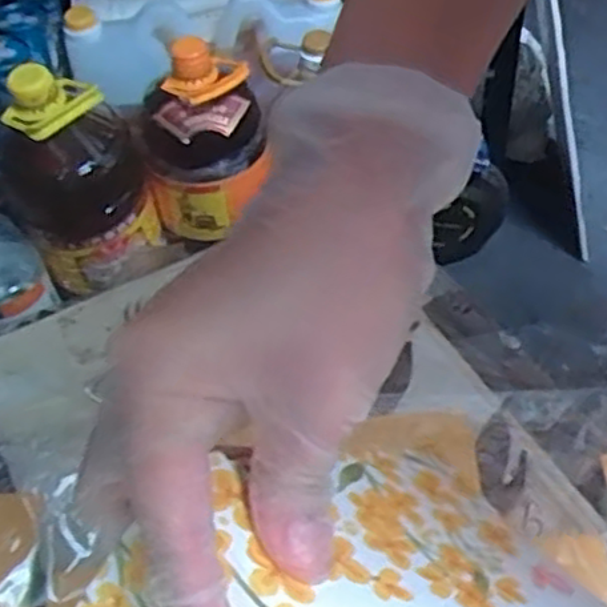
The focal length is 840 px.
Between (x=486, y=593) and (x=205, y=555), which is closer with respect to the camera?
(x=205, y=555)

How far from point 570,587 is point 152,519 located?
13.8 cm

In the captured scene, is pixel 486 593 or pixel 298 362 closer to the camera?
pixel 298 362

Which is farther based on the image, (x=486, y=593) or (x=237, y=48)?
(x=237, y=48)

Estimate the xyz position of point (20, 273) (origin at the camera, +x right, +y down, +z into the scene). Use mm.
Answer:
(-442, -47, 1326)

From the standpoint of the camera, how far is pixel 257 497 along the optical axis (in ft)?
0.700

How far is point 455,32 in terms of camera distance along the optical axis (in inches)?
9.52

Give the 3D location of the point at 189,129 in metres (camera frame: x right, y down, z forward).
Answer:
(-0.151, -0.230, 1.109)

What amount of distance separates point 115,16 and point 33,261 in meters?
0.397

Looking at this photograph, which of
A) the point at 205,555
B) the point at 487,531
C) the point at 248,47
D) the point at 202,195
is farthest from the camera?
the point at 248,47

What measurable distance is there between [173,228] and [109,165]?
0.565 feet

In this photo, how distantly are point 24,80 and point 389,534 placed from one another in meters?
0.986

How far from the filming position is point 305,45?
109.3 cm

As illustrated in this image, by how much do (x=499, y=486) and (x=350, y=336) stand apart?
286 millimetres

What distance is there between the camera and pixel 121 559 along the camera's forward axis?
221mm

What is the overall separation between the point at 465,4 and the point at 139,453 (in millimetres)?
159

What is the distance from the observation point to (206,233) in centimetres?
129.2

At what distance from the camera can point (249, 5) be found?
1316mm

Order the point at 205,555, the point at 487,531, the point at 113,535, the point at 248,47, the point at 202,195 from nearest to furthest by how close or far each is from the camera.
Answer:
the point at 205,555 < the point at 113,535 < the point at 487,531 < the point at 202,195 < the point at 248,47

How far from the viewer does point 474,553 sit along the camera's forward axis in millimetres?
254

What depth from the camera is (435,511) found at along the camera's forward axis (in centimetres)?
26.7

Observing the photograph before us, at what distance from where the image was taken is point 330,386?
0.200 m

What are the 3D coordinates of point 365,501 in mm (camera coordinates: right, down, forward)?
(18, 59, 252)
